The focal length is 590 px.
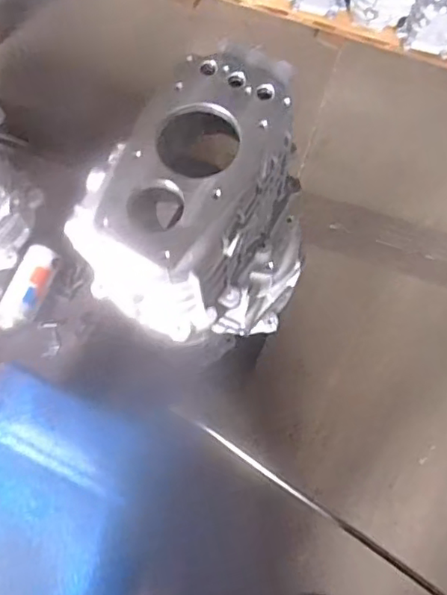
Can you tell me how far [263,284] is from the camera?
685 millimetres

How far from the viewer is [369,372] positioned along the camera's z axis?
65.59 inches

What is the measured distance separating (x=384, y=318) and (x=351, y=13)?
2.710 feet

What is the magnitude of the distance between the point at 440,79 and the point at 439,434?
974mm

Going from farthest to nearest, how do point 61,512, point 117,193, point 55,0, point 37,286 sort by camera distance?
1. point 55,0
2. point 37,286
3. point 61,512
4. point 117,193

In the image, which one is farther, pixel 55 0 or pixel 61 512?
pixel 55 0

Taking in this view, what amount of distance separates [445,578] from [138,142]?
1567mm

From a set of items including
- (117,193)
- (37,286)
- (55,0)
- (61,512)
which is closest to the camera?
(117,193)

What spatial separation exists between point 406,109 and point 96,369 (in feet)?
3.968

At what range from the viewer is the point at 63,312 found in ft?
3.186

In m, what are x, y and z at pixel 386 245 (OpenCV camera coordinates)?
(0.428, -0.141, 1.596)

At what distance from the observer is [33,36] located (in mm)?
1597

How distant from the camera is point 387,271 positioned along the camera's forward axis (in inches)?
63.62

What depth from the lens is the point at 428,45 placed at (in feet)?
5.132

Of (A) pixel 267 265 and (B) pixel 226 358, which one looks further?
(B) pixel 226 358

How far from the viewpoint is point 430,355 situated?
1.670 metres

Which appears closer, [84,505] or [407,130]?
[84,505]

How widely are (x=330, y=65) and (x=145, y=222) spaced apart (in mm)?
1324

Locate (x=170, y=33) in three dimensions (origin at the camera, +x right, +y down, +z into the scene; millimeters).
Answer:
(-160, -773, 1673)

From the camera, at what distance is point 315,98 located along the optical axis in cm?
169.4

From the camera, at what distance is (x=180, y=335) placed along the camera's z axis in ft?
2.130

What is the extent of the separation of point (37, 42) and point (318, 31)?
2.618 feet

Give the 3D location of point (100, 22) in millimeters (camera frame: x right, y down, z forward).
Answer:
(-360, -801, 1646)
